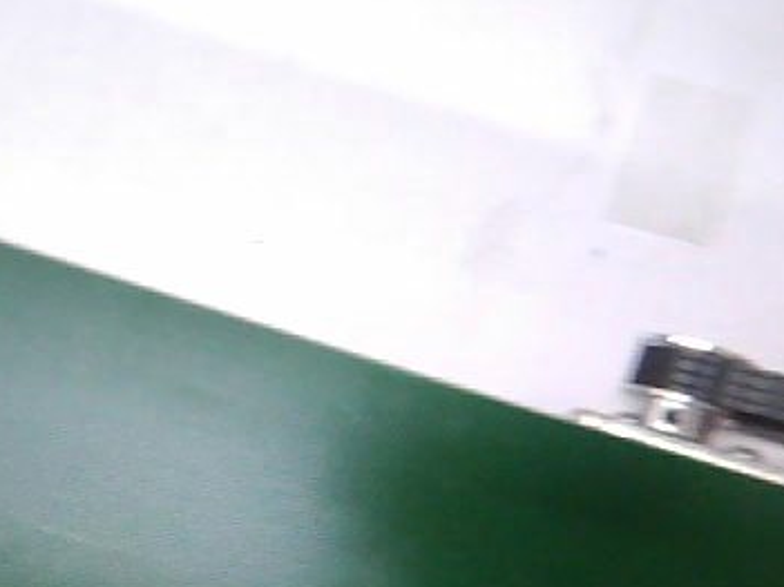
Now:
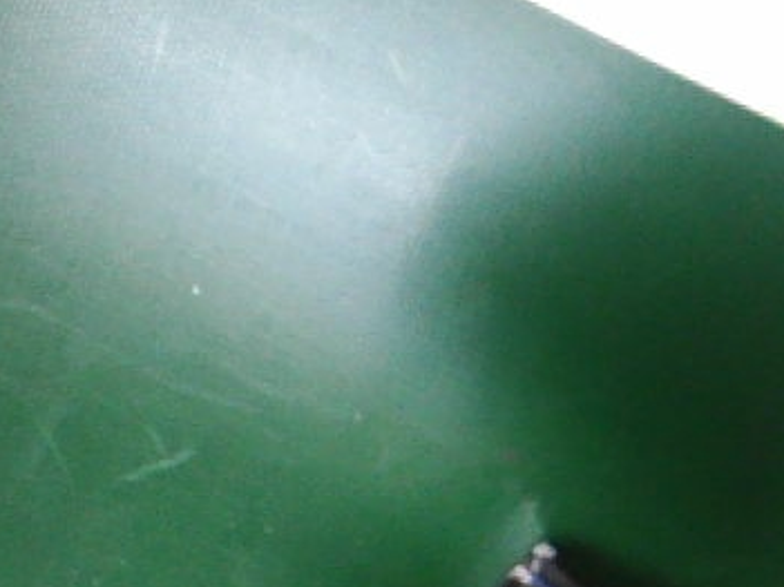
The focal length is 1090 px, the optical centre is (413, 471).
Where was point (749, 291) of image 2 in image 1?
[378, 466]
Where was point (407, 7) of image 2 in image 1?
[104, 307]
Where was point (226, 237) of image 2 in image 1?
out of view
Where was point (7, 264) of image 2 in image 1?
out of view
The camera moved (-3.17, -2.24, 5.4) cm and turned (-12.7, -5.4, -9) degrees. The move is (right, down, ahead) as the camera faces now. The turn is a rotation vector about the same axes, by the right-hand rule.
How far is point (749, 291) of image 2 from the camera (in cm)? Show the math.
Same point in image 1: (378, 466)
Lens distortion: small
Corrected for the turn = (378, 466) rotated by (12.7, 5.4, 9) degrees = (502, 223)
Disparity in x = 502 - 749 = -247 px
Pixels from centre = 502 - 413 = 89 px
Depth = (focal length * move right - pixels from centre * move ahead) / disparity = (1090 * (-3.17) - 89 * 5.4) / (-247) = (-3455.3 - 480.6) / (-247) = -3935.9 / (-247) = 15.9 cm
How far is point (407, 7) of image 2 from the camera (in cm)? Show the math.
Same point in image 1: (104, 307)
Lens distortion: small
Corrected for the turn = (104, 307) rotated by (12.7, 5.4, 9) degrees = (246, 13)
Disparity in x = 246 - 407 = -161 px
Pixels from centre = 246 - 413 = -167 px
Depth = (focal length * move right - pixels from centre * move ahead) / disparity = (1090 * (-3.17) - (-167) * 5.4) / (-161) = (-3455.3 - (-901.8)) / (-161) = -2553.5 / (-161) = 15.9 cm
